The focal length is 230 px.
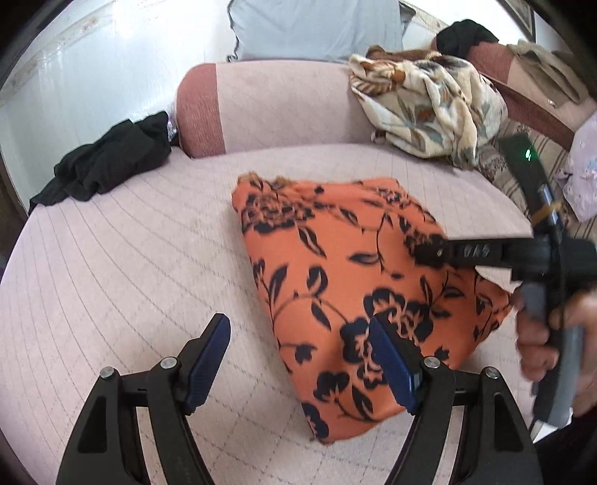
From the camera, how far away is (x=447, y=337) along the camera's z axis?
0.447 ft

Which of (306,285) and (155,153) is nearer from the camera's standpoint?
(306,285)

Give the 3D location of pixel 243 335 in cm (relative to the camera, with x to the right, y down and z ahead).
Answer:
(-4.6, 6.8, 18.4)

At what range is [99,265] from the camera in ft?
0.711

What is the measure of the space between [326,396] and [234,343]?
9.4 cm

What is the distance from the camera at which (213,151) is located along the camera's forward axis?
44.3 centimetres

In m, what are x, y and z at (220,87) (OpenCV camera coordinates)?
(-0.165, -0.359, 0.379)

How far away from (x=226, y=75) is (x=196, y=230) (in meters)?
0.389

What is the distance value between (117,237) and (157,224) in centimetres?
6.8

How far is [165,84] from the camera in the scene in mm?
475

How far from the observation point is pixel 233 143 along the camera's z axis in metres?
0.445

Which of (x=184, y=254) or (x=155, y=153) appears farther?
(x=155, y=153)

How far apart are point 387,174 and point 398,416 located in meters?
0.389

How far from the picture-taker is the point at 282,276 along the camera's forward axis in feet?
0.534

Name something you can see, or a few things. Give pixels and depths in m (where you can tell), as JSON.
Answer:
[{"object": "cream floral blanket", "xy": [429, 108], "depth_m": 0.393}, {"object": "crumpled black garment", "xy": [108, 160]}]

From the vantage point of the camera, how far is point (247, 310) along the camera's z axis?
20.0 cm

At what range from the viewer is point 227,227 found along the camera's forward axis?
275 millimetres

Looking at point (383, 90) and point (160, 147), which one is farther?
point (383, 90)
